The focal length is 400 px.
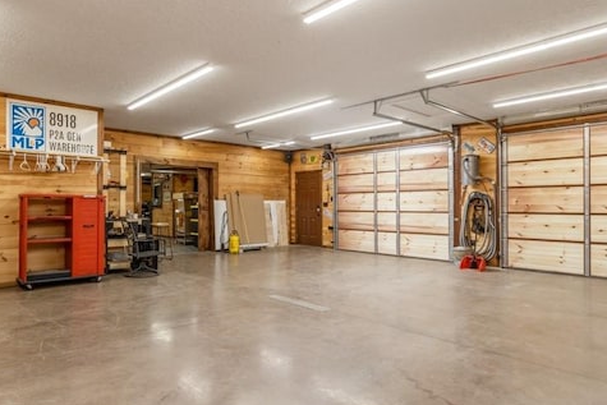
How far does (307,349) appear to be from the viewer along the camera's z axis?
10.7 ft

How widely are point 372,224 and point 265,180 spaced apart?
3246 mm

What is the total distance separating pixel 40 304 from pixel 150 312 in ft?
4.74

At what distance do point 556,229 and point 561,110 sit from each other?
2.00m

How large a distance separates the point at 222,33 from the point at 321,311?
3.06 metres

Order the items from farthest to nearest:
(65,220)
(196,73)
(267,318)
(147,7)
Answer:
1. (65,220)
2. (196,73)
3. (267,318)
4. (147,7)

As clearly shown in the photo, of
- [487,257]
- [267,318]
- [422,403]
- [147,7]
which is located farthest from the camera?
[487,257]

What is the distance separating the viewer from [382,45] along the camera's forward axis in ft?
13.5

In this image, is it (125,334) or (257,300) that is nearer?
(125,334)

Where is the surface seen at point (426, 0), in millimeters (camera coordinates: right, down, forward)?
(968, -1608, 3236)

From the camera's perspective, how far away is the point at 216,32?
373 centimetres

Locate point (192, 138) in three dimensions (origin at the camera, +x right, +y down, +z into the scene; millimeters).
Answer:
(-2676, -1532, 9395)

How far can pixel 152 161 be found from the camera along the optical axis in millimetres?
8712

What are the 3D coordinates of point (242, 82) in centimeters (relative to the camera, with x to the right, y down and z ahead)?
(-83, -160, 527)

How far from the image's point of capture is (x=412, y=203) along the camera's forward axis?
918cm

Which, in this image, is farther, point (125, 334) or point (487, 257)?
point (487, 257)

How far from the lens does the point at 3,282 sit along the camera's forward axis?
17.7 ft

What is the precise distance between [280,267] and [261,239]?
3028 mm

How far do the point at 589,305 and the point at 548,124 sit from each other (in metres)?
3.58

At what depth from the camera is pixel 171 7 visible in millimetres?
3224

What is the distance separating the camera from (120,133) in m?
8.30

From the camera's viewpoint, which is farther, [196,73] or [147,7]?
[196,73]

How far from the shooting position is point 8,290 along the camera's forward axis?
524 centimetres
